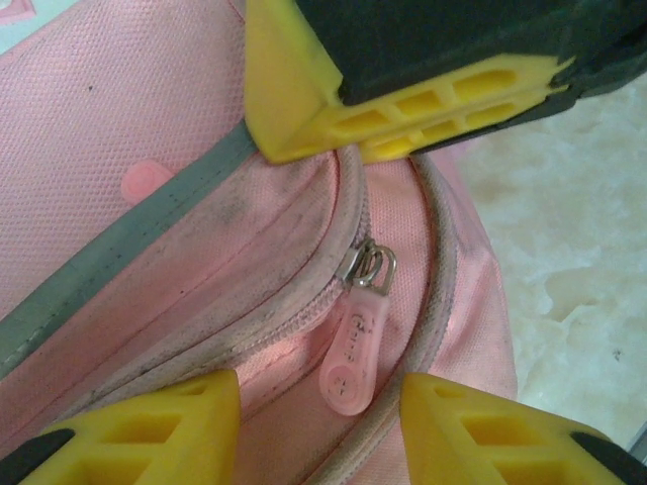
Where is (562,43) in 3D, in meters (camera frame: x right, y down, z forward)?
(0.037, -0.030, 0.059)

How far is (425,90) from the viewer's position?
6.7cm

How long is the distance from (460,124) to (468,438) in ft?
0.215

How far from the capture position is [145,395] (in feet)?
0.252

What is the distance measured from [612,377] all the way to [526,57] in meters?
0.240

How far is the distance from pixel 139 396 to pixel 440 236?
0.084 metres

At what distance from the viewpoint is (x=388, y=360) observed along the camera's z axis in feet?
0.336

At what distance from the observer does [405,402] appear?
0.088 meters

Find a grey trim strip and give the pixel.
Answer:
(121, 243)

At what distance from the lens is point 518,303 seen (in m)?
0.239

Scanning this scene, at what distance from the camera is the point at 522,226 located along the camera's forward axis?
0.256 metres

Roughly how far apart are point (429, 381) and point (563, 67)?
64 mm

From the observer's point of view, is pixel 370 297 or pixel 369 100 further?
pixel 370 297

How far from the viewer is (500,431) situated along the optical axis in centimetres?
7.2

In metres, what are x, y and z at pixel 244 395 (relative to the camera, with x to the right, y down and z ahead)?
(-0.018, 0.037, 0.098)

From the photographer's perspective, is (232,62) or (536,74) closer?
(536,74)

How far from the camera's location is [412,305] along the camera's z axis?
0.106m

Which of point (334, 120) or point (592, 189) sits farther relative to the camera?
point (592, 189)
